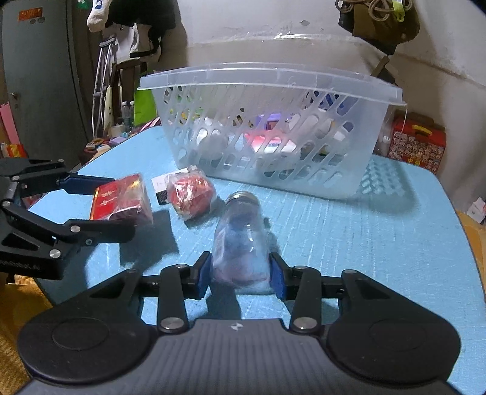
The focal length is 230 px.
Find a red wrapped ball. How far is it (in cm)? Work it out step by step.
Location: (190, 194)
Endpoints: (170, 203), (209, 181)
Apparent size = sqrt((209 - 170)**2 + (203 - 181)**2) = 45 px
Real size ~ 4.1 cm
Distance = focal length * real size / apparent size = 230 * 4.1 / 45 = 21.0 cm
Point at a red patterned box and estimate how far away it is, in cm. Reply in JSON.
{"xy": [419, 143], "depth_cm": 67.9}
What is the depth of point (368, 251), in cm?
16.7
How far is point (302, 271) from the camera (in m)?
0.094
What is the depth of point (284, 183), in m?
0.235
